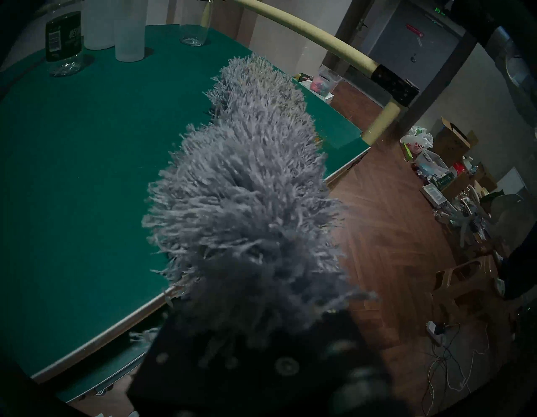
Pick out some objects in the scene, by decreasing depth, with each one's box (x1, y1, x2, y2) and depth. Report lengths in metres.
- gray door: [369, 0, 460, 92], 3.685 m
- white plastic bag: [400, 126, 433, 155], 2.509 m
- cardboard box: [431, 117, 478, 167], 2.362 m
- cardboard box: [441, 172, 474, 202], 2.010 m
- clear plastic container: [310, 65, 342, 97], 1.617 m
- white power strip: [426, 321, 445, 346], 1.032 m
- clear glass cup: [180, 0, 213, 46], 0.348 m

